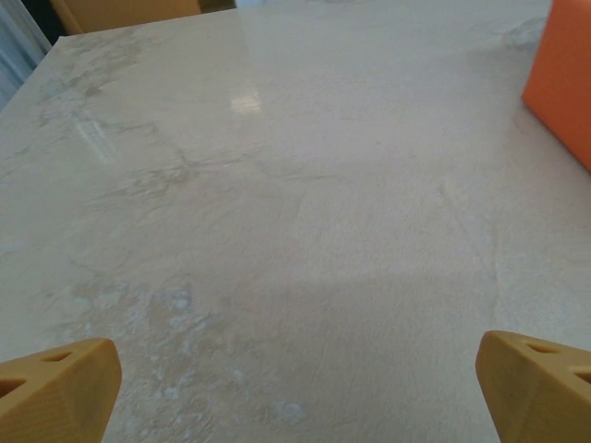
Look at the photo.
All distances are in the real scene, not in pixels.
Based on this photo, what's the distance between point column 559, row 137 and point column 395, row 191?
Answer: 0.104 m.
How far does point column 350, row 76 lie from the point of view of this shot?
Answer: 0.286 m.
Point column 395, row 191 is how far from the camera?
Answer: 0.210 m.
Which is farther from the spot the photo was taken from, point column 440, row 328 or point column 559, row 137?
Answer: Point column 559, row 137.
